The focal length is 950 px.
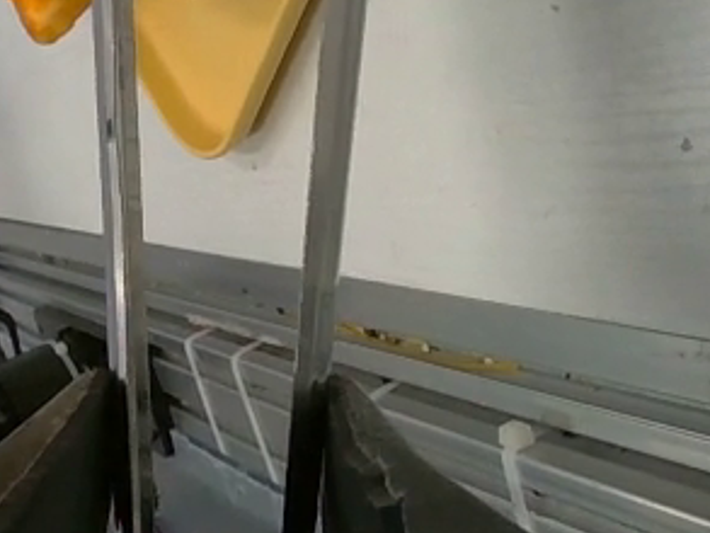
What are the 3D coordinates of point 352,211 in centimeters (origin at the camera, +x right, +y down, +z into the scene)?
(-0.1, -1.6, 28.8)

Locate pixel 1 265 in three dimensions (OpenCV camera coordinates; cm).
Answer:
(-30.9, -0.1, 80.4)

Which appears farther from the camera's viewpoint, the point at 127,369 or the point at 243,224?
the point at 243,224

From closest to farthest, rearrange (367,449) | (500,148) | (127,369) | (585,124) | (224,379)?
1. (367,449)
2. (127,369)
3. (585,124)
4. (500,148)
5. (224,379)

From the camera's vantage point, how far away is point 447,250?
25.7 cm

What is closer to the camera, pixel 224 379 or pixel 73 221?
pixel 224 379

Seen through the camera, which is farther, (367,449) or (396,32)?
(396,32)

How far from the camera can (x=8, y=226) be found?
0.726 m

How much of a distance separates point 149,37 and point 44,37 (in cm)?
4.0

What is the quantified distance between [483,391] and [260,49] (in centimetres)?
11.8

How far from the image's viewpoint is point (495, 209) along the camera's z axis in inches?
9.28

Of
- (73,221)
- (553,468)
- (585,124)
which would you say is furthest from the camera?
(73,221)

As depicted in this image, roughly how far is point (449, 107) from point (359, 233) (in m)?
0.065

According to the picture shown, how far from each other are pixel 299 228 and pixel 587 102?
0.139m

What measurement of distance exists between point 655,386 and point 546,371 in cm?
3.5

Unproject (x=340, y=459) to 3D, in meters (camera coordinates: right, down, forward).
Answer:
(-0.002, 0.023, 0.111)

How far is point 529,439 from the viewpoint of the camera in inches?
10.74

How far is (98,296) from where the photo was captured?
0.576 metres

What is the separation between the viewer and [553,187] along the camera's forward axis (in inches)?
8.55

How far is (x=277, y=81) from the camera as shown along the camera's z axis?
0.960ft

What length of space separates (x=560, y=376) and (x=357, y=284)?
8.3 cm

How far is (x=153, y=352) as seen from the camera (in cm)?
50.3

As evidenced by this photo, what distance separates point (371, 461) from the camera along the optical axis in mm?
105
